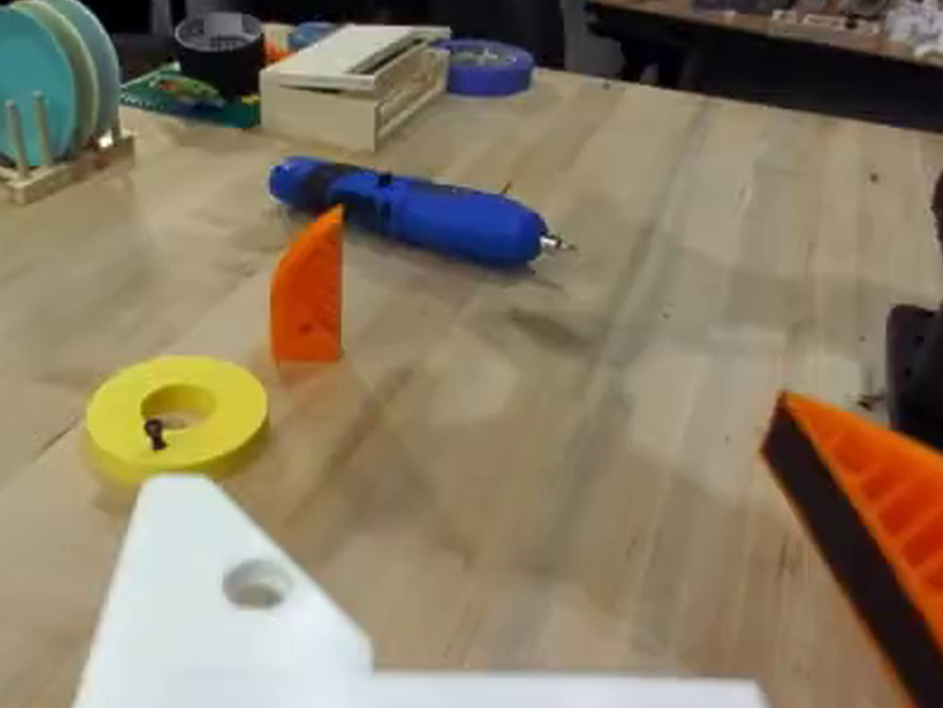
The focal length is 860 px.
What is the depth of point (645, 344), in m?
0.516
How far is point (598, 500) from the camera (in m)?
0.407
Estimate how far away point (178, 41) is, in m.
0.797
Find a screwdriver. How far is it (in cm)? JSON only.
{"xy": [477, 226], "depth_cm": 56.4}
